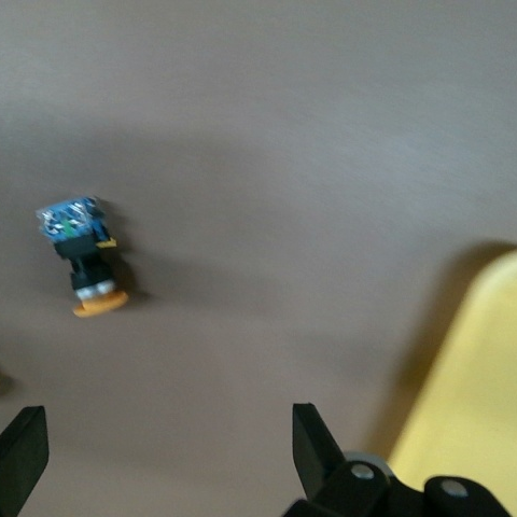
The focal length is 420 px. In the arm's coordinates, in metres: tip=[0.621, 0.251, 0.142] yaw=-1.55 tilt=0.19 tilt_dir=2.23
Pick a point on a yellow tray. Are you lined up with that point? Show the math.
Yellow tray: pixel (471, 428)
Going straight down, the gripper lands at: (210, 297)
Error right in the picture ≈ 0.192 m
Error up in the picture ≈ -0.095 m
Picture right, in the arm's axes = (cos(yaw), sin(yaw)) = (cos(-1.55), sin(-1.55)) = (0.021, -1.000)
Picture up, in the arm's axes = (-sin(yaw), cos(yaw)) = (1.000, 0.021)
Move = error right · picture right + error up · picture up = 0.192 · (0.021, -1.000) + (-0.095) · (1.000, 0.021) = (-0.091, -0.194) m
New position = tip + move = (0.621, 0.251) + (-0.091, -0.194) = (0.530, 0.057) m
Length of the move = √((-0.091)² + (-0.194)²) = 0.214 m
Lined up (within 0.02 m)? 0.214 ≥ 0.02, so no
